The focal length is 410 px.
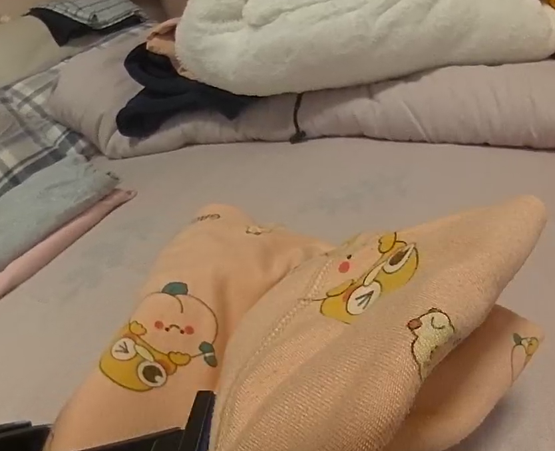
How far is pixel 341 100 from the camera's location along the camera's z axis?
1.454 feet

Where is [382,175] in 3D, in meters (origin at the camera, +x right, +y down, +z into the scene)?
(0.095, -0.047, 0.358)

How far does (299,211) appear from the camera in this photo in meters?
0.339

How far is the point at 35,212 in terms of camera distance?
1.363 ft

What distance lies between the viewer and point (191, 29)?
1.407ft

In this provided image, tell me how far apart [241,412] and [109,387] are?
2.74 inches

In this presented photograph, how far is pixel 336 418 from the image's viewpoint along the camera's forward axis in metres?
0.071

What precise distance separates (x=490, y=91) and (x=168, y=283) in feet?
1.149

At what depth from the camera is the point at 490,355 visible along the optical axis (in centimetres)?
10.1

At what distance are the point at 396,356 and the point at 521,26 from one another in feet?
1.523

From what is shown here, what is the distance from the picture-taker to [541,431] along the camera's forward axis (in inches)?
5.01

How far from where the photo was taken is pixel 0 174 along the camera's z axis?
0.538 metres

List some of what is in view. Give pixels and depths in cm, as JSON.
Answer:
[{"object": "white plush goose", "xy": [368, 22], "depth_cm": 36.6}, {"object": "rolled duvet", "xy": [468, 122], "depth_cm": 36.1}]

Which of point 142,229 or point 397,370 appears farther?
point 142,229

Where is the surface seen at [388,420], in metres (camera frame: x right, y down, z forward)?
(0.021, 0.036, 0.068)

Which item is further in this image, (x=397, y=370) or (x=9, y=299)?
(x=9, y=299)

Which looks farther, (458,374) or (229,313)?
(229,313)

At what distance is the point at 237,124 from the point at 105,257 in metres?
0.255
